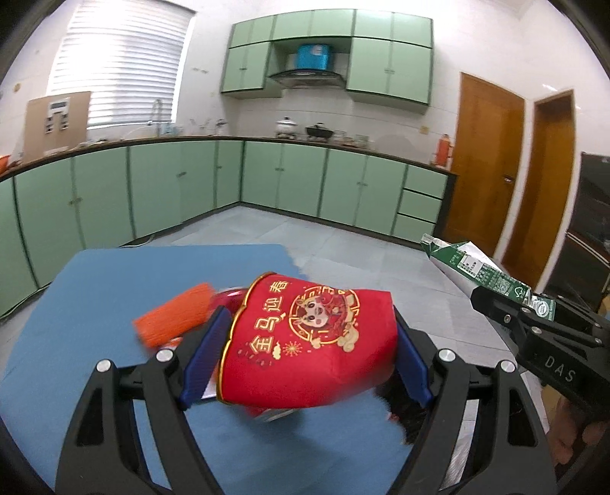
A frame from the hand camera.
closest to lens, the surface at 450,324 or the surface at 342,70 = the surface at 450,324
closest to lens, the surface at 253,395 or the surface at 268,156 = the surface at 253,395
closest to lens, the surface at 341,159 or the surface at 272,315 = the surface at 272,315
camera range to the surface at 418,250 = 6 feet
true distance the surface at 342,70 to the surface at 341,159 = 4 feet
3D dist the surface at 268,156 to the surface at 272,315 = 8 feet
